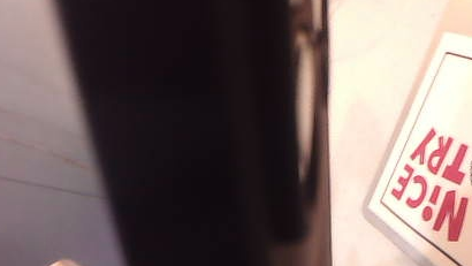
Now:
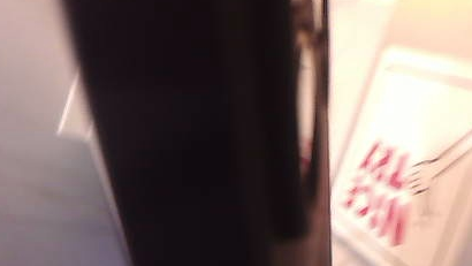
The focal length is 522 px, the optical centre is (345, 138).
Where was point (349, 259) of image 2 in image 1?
[393, 253]
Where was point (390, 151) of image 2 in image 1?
[448, 141]
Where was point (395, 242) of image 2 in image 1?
[450, 238]
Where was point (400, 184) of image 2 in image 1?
[458, 177]
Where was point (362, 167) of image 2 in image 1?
[415, 156]
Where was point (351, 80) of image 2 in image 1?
[399, 67]
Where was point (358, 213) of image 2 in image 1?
[409, 205]
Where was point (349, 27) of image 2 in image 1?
[398, 12]
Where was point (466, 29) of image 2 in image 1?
out of view
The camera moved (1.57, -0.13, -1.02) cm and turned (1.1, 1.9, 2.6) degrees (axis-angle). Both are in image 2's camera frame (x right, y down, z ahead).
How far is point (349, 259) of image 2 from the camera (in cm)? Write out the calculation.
Same point in image 1: (393, 253)
Lens distortion: small
With the camera's turn undone = (393, 253) rotated by (-1.1, -1.9, -2.6) degrees = (381, 261)
Parallax in x = 381 − 349 = 32 px
Pixels from centre = 381 − 345 = 36 px
Depth = (focal length × move right − pixels from centre × move ahead) / parallax = (522 × 1.57 − 36 × (-1.02)) / 32 = (819.54 − (-36.72)) / 32 = 856.26 / 32 = 26.8 cm
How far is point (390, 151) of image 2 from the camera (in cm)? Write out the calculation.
Same point in image 1: (448, 141)
Lens distortion: small
With the camera's turn undone = (448, 141) rotated by (-1.1, -1.9, -2.6) degrees = (430, 147)
Parallax in x = 430 − 390 = 40 px
Pixels from centre = 430 − 345 = 85 px
Depth = (focal length × move right − pixels from centre × move ahead) / parallax = (522 × 1.57 − 85 × (-1.02)) / 40 = (819.54 − (-86.7)) / 40 = 906.24 / 40 = 22.7 cm
